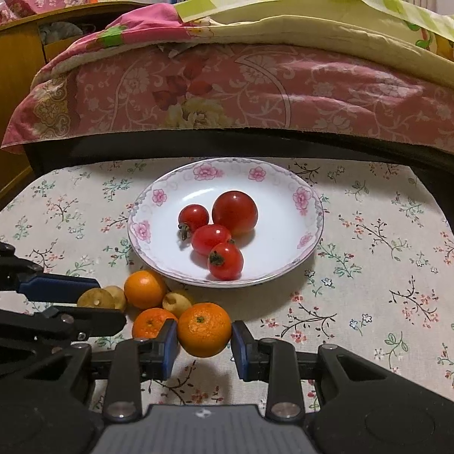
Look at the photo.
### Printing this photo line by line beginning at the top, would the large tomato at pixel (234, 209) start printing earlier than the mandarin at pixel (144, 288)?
yes

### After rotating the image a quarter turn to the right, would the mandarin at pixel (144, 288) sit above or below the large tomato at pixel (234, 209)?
above

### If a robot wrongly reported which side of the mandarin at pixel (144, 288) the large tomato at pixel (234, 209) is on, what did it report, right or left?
left

